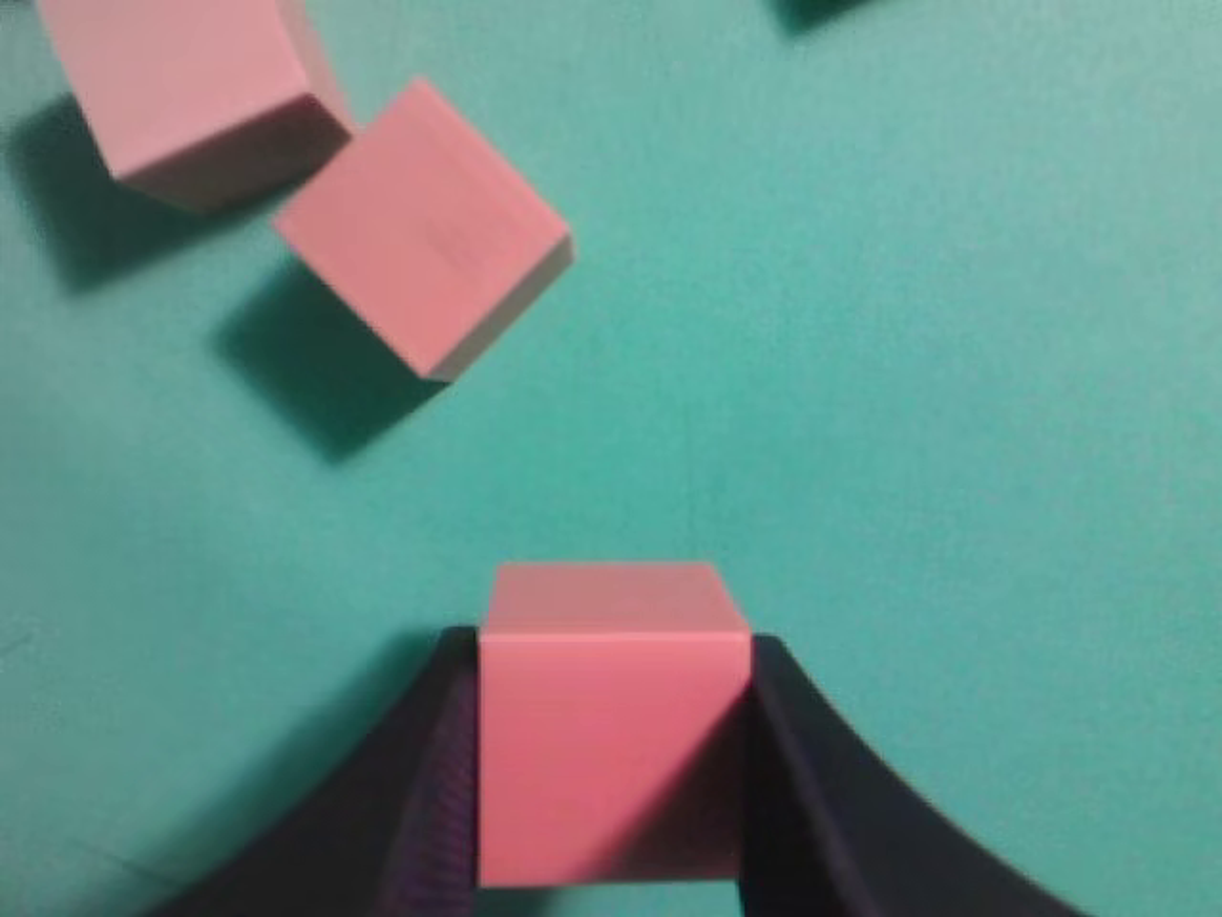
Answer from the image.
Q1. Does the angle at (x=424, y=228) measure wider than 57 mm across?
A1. No.

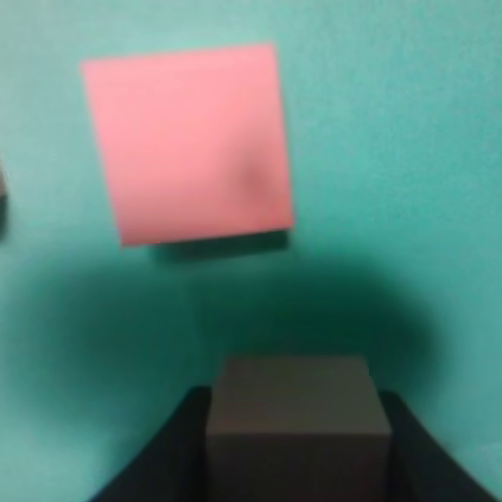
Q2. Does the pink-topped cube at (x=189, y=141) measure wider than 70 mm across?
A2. No.

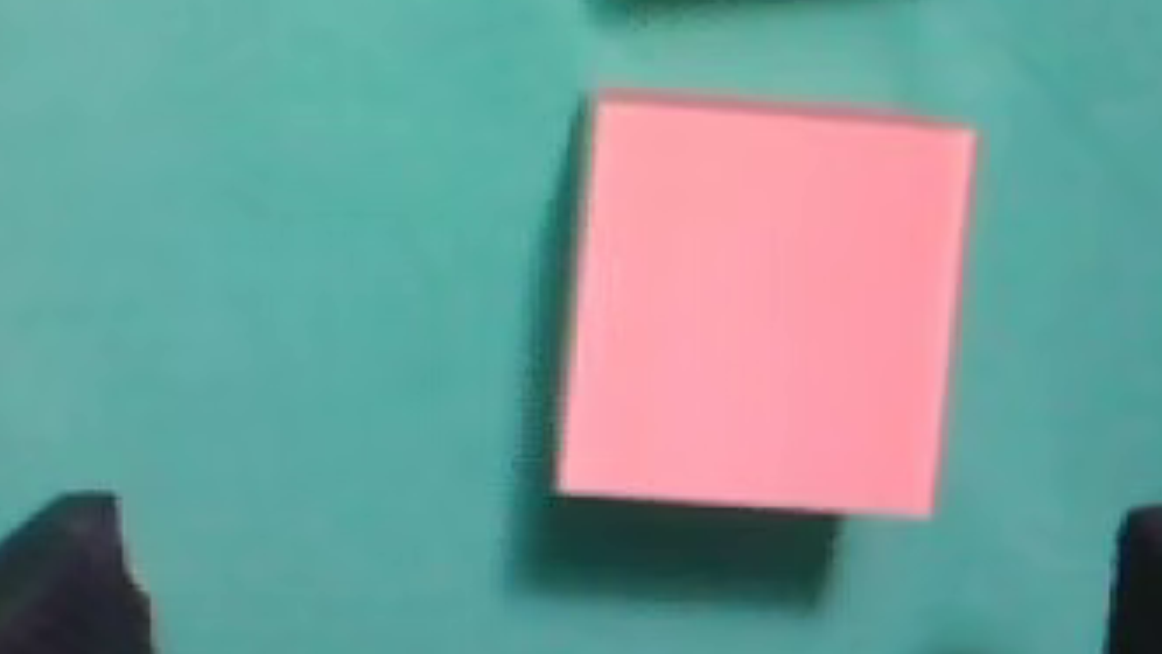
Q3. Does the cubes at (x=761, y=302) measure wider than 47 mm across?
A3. No.

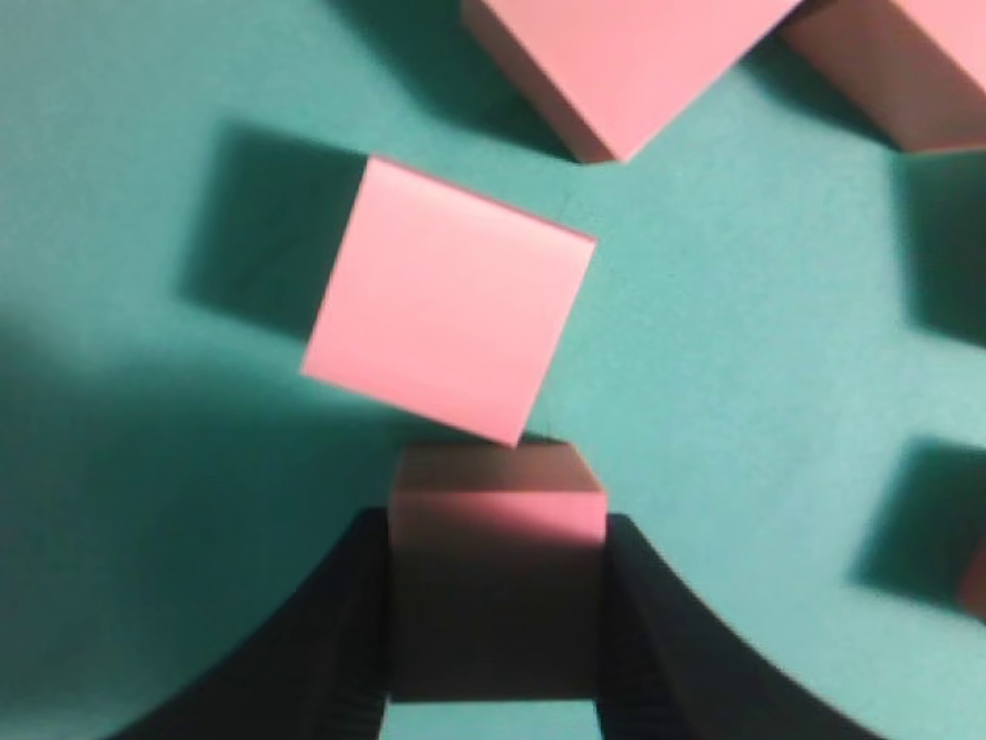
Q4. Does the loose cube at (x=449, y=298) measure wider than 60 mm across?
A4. No.

